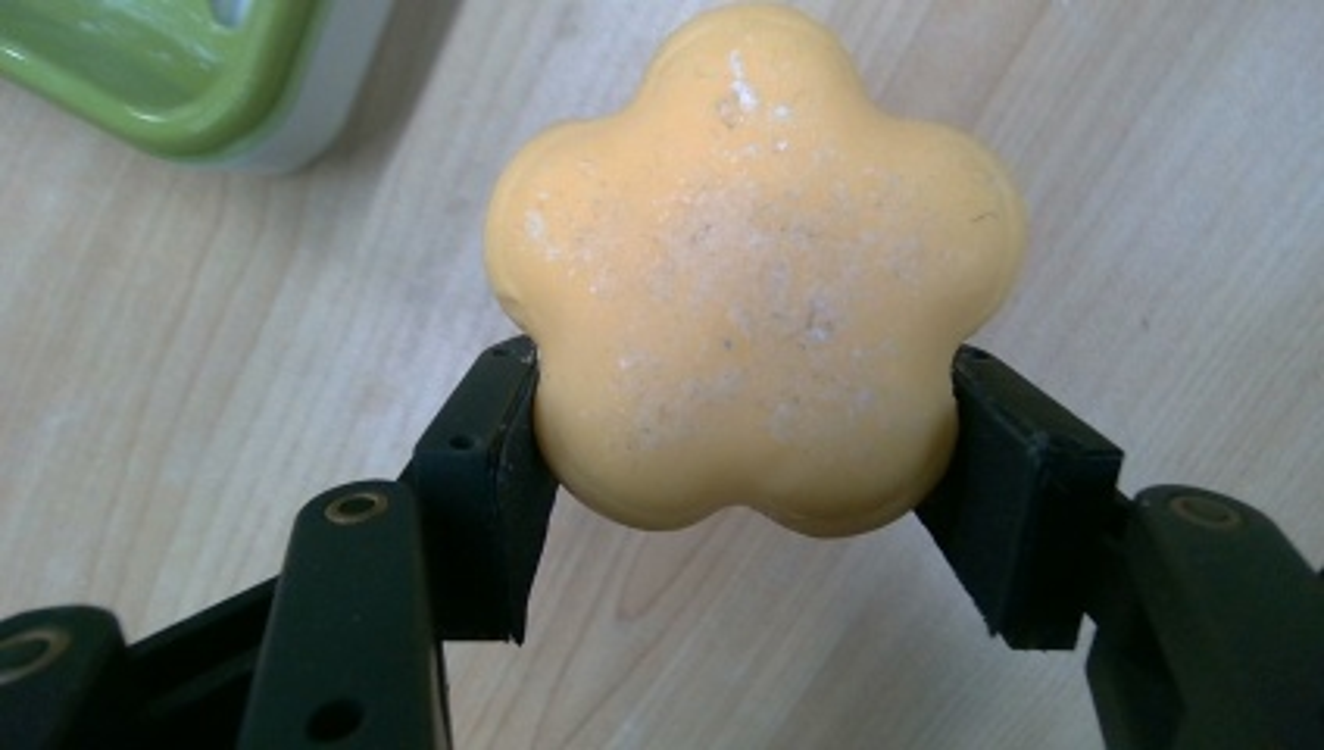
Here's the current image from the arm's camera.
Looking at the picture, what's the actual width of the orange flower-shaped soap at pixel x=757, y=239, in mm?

58 millimetres

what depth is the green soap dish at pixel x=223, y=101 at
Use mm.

116 millimetres

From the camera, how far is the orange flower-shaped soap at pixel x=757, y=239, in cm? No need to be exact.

7 centimetres

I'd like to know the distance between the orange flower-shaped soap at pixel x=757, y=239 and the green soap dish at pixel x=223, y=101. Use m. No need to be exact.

0.10 metres

